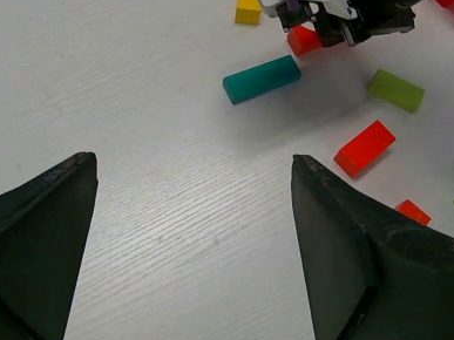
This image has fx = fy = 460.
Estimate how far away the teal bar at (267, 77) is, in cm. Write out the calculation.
Real size ≈ 7.7 cm
Endpoints: (226, 92), (297, 67)
Size in the image = √((297 - 226)² + (92 - 67)²) = 75 px
Depth = focal length × real size / size in the image = 460 × 7.7 / 75 = 47.2 cm
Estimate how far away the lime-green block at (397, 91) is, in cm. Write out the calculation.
Real size ≈ 5.1 cm
Endpoints: (373, 79), (420, 103)
Size in the image = √((420 - 373)² + (103 - 79)²) = 53 px
Depth = focal length × real size / size in the image = 460 × 5.1 / 53 = 44.3 cm
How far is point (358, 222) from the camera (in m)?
0.09
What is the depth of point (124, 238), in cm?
39.4
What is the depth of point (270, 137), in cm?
44.0
